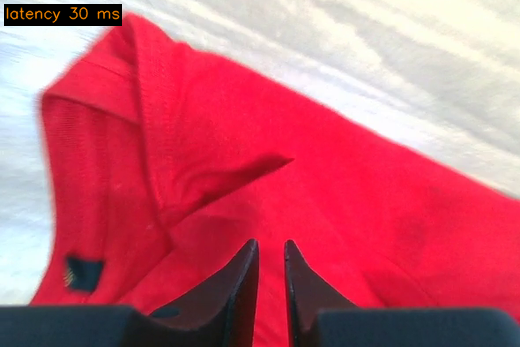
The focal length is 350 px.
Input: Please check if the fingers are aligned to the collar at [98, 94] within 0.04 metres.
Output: Nope
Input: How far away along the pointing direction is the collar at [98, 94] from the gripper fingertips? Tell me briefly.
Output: 0.050 metres in the pointing direction.
